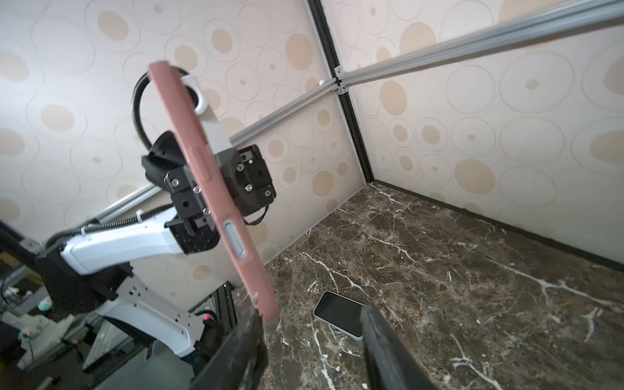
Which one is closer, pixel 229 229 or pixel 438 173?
pixel 229 229

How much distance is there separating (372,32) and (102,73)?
717mm

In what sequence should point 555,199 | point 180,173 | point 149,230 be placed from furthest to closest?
point 555,199 → point 149,230 → point 180,173

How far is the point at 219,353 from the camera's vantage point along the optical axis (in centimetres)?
6.8

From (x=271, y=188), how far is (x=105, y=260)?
0.305 m

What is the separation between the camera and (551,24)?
328 mm

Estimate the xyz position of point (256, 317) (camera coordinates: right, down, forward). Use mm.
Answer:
(-22, 46, 87)

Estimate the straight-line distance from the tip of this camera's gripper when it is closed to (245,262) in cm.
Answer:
4.1

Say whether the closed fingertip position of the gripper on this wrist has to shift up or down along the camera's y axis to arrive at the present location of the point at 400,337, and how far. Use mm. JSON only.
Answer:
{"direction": "down", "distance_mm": 236}

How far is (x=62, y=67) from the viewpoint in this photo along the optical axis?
51.5 centimetres

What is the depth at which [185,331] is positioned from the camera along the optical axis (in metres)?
0.460

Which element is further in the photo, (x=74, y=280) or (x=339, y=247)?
(x=339, y=247)

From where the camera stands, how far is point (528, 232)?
1.711 ft

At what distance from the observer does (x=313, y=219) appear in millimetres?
949

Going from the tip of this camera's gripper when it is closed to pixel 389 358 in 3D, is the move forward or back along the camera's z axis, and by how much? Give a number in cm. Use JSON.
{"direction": "back", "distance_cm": 3.0}

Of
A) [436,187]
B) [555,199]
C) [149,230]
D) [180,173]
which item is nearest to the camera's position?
[180,173]

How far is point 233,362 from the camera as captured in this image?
0.211ft

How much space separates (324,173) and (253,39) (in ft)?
1.639

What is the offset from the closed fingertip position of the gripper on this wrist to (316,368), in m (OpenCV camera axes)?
(0.011, 0.312, 0.386)

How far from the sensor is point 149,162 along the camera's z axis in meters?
0.270

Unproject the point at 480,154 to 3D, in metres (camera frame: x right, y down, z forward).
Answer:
(0.427, -0.092, 0.553)

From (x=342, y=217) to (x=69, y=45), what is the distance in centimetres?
87.1

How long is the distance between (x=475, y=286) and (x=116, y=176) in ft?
3.099

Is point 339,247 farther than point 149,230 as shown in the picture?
Yes

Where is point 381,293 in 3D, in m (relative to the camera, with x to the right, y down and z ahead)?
(0.176, 0.239, 0.553)

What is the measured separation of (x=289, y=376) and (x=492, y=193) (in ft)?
2.173

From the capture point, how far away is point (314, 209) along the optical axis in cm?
93.9
